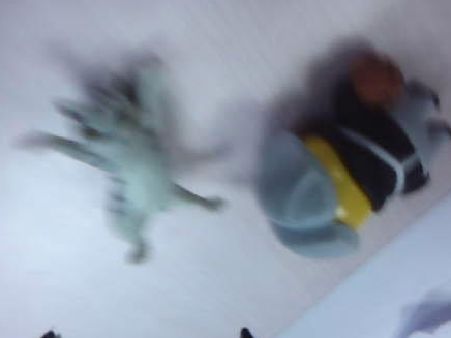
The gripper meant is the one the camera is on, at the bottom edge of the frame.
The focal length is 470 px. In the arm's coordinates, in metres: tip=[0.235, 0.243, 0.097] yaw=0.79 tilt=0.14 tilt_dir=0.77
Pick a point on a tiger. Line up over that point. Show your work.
Tiger: pixel (124, 148)
Where the gripper would land: (147, 192)
Offset right in the image: about -0.006 m
Offset up in the image: about 0.015 m
Image right, in the arm's axes = (cos(yaw), sin(yaw)) = (cos(0.79), sin(0.79)) = (0.704, 0.710)
Image up, in the arm's axes = (-sin(yaw), cos(yaw)) = (-0.710, 0.704)
Move = offset right * image right + offset up * image up = -0.006 * (0.704, 0.710) + 0.015 * (-0.710, 0.704) = (-0.015, 0.006) m
Target = tip + move = (0.235, 0.243) + (-0.015, 0.006) = (0.220, 0.249) m
Distance to move = sqrt((-0.015)^2 + 0.006^2) = 0.016 m
Lined up before the move (within 0.02 m)? 0.016 < 0.02, so yes
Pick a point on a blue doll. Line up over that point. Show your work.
Blue doll: pixel (347, 169)
Where the gripper would land: (147, 192)
Offset right in the image: about 0.056 m
Offset up in the image: about 0.009 m
Image right, in the arm's axes = (cos(yaw), sin(yaw)) = (cos(0.79), sin(0.79)) = (0.704, 0.710)
Image up, in the arm's axes = (-sin(yaw), cos(yaw)) = (-0.710, 0.704)
Move = offset right * image right + offset up * image up = 0.056 * (0.704, 0.710) + 0.009 * (-0.710, 0.704) = (0.033, 0.046) m
Target = tip + move = (0.235, 0.243) + (0.033, 0.046) = (0.268, 0.289) m
Distance to move = sqrt(0.033^2 + 0.046^2) = 0.057 m
Lined up before the move (within 0.02 m)? 0.057 >= 0.02, so no
